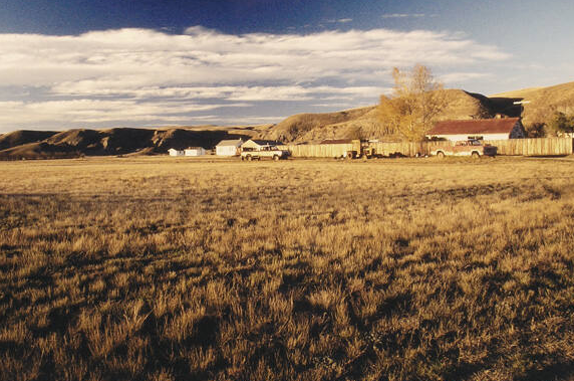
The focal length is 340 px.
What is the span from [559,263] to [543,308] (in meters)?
2.11

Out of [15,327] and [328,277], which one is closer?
[15,327]

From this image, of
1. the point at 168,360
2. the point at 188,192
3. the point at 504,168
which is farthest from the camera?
the point at 504,168

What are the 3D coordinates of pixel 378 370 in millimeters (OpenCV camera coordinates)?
(840, 1651, 3214)

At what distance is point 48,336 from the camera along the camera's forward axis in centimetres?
363

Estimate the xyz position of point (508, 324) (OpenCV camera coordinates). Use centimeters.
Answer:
(256, 154, 407)

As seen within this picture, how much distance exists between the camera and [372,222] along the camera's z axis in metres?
9.57

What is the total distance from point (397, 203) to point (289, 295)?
9496 mm

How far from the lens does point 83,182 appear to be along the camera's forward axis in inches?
941

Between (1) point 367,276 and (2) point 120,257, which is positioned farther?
(2) point 120,257

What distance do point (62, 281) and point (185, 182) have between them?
19.0 meters

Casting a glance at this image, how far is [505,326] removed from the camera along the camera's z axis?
403 cm

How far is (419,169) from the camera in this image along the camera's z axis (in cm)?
3326

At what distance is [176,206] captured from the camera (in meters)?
13.0

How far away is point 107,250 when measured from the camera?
274 inches

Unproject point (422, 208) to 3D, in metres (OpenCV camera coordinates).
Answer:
(4.70, 0.62, 11.95)

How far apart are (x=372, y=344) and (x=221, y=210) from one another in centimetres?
907

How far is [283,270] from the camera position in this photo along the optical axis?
5.75 m

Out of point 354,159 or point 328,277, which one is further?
point 354,159

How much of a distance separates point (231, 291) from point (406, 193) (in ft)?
43.7

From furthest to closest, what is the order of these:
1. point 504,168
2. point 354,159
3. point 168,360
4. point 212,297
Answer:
point 354,159
point 504,168
point 212,297
point 168,360

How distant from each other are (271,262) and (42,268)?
13.0ft

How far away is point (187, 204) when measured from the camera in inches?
536
